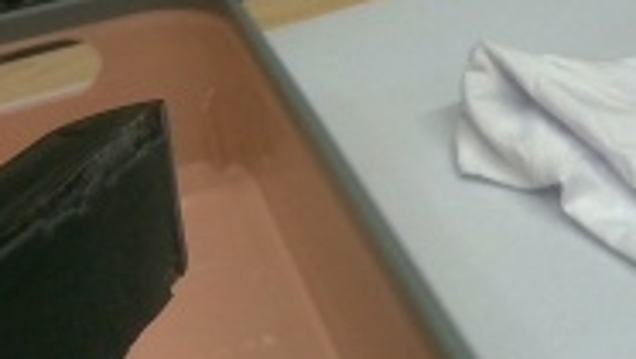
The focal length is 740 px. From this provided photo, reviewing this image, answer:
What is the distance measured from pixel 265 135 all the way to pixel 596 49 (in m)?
0.206

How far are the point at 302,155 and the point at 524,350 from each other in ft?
0.326

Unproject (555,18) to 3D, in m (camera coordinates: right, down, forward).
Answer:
(0.141, -0.095, 0.420)

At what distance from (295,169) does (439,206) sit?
8.6cm

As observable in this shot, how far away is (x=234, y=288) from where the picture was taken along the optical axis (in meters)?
0.297

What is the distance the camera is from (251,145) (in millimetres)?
328

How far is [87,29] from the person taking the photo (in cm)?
31.3

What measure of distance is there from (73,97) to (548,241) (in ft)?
0.660

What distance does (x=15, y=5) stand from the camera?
2141mm

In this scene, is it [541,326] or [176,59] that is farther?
[176,59]

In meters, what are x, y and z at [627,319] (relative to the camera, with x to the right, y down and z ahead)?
(0.107, 0.049, 0.247)

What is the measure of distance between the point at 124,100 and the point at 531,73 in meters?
0.174

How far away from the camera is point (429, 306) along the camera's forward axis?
6.12 inches

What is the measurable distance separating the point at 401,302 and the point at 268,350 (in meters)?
0.111

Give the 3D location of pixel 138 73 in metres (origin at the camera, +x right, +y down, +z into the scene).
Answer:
(-0.072, -0.045, 0.326)

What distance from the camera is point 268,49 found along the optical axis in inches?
10.18

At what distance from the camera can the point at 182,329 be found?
28.7 centimetres

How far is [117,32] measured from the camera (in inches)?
12.46

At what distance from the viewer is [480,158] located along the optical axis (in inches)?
12.97
